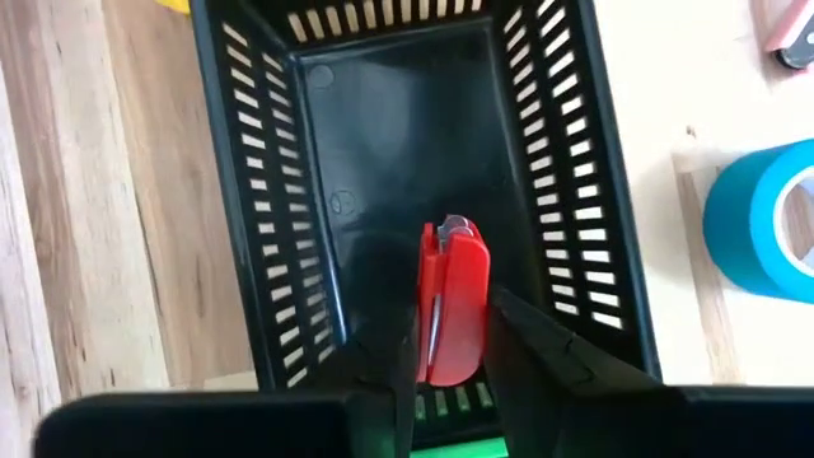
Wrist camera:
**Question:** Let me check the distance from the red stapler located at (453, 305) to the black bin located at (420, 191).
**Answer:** Approximately 8.4 cm.

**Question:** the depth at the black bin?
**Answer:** 16.8 cm or so.

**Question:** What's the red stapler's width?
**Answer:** 1.5 cm, roughly.

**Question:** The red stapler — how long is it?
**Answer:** Estimated 4.1 cm.

